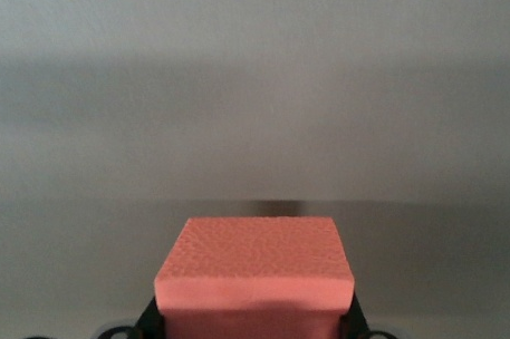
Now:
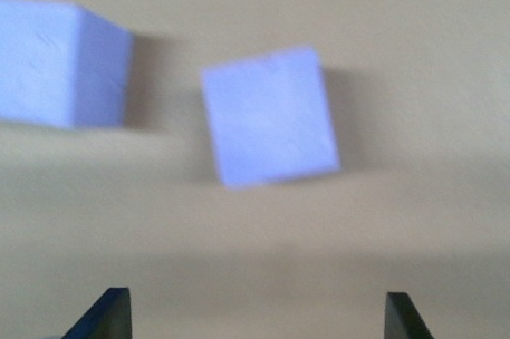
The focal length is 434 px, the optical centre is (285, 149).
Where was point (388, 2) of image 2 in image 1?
out of view
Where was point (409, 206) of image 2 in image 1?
out of view
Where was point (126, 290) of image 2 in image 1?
on the gripper
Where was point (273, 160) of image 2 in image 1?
out of view
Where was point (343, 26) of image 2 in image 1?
out of view
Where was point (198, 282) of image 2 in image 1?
out of view
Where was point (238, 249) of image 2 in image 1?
out of view
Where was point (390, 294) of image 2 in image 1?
on the gripper
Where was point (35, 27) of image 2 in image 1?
out of view
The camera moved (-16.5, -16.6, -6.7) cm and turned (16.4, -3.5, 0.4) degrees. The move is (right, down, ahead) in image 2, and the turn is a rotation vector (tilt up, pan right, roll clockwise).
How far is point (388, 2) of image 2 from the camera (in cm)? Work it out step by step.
Same point in image 1: out of view, so can't triangulate
Depth by eye ≈ 26.3 cm
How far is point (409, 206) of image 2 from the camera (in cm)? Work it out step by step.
Same point in image 1: out of view, so can't triangulate
Depth by eye ≈ 26.5 cm
